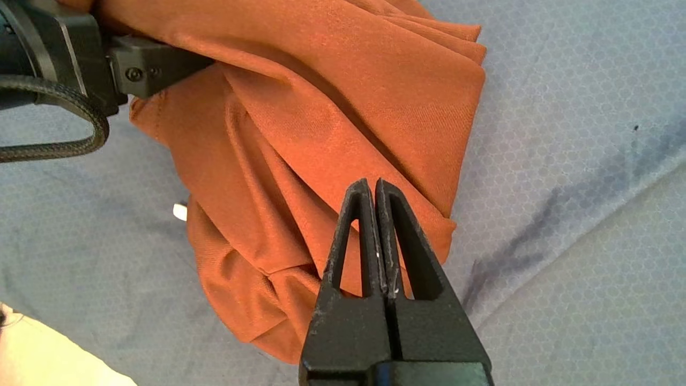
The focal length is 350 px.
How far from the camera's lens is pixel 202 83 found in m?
0.207

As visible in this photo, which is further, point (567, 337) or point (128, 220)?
point (128, 220)

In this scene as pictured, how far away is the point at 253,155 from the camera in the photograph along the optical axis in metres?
0.206

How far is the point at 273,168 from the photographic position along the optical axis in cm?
20.1

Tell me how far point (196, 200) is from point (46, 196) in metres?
0.216

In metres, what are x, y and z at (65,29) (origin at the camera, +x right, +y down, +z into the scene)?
(-0.127, -0.075, 0.154)

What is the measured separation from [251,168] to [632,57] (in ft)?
0.822

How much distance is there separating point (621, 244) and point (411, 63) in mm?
178

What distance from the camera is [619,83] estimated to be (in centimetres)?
21.6

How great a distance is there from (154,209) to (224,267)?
119 mm

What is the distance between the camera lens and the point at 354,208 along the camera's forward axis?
0.364 feet

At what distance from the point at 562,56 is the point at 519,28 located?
3.4cm

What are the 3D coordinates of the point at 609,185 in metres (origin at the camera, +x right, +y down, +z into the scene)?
(0.168, -0.006, 0.213)

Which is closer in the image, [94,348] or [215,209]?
[215,209]

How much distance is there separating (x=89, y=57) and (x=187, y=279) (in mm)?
177

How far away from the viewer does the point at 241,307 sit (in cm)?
22.0

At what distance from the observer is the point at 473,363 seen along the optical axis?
0.068 metres

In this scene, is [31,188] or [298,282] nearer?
[298,282]

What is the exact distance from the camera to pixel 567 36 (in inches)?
8.88

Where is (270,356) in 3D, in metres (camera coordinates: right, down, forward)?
(-0.054, 0.121, 0.254)

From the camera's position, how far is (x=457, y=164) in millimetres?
226
